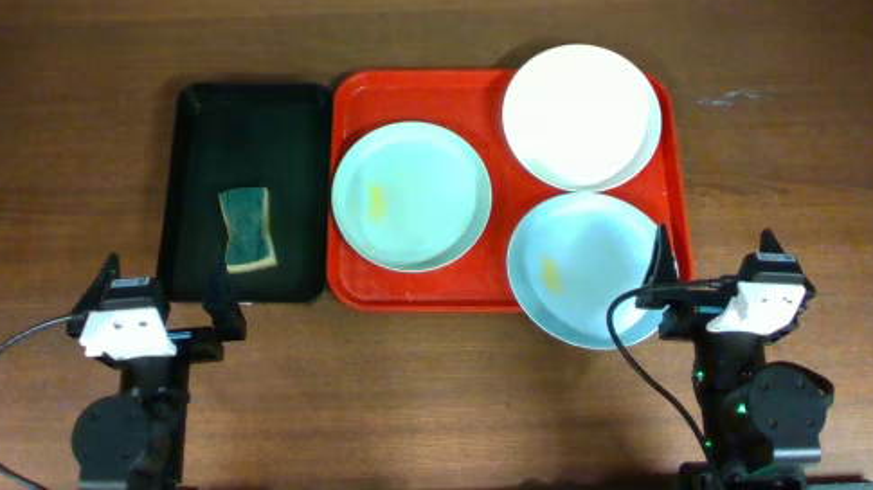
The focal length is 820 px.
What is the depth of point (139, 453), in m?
0.59
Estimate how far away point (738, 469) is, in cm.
62.8
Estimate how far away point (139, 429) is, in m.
0.59
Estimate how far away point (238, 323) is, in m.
0.73
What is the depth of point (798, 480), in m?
0.66
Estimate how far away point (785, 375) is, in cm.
60.8
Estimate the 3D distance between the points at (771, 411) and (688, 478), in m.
0.15
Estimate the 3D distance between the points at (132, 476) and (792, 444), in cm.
47.2
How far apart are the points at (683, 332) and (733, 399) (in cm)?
10.4
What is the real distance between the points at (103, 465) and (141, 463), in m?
0.03
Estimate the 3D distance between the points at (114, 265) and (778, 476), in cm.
59.5
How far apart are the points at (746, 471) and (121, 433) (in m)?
0.47
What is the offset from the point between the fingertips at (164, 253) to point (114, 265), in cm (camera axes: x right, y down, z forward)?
-4.7, 1.2, -0.1
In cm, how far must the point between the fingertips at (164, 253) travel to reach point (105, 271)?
5.4
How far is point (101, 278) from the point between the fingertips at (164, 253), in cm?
5.9
